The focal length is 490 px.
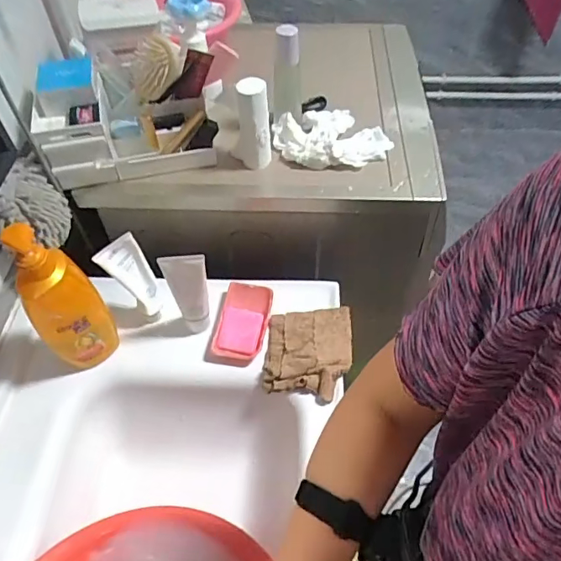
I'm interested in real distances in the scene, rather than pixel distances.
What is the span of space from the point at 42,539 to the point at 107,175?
539 millimetres

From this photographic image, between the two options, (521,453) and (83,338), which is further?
(83,338)

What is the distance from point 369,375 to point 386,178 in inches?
17.24

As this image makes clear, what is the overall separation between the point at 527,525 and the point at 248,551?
419 mm

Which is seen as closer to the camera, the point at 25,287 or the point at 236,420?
the point at 25,287

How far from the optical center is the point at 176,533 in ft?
2.040

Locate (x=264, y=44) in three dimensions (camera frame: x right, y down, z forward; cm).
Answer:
(-3.2, -46.7, 95.4)

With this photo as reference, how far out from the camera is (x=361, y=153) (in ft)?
2.605

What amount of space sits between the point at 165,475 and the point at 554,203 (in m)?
0.694

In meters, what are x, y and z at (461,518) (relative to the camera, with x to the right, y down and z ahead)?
(0.125, 0.165, 0.337)

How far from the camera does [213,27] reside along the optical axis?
0.861 meters

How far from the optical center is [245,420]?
0.739 metres

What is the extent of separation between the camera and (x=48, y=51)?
821 millimetres

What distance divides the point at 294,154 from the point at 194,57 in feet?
0.683

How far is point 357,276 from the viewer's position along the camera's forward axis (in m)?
0.868

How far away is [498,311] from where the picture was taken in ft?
0.890

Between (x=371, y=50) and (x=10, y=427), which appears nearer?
(x=10, y=427)

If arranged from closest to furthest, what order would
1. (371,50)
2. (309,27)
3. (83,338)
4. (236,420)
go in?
(83,338)
(236,420)
(309,27)
(371,50)

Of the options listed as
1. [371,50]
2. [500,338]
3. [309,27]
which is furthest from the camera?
[371,50]

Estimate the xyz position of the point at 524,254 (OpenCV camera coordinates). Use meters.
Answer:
(0.125, -0.014, 0.248)

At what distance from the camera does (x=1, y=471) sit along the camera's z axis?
684mm

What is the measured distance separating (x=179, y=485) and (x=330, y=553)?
1.426ft

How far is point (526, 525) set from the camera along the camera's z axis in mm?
275
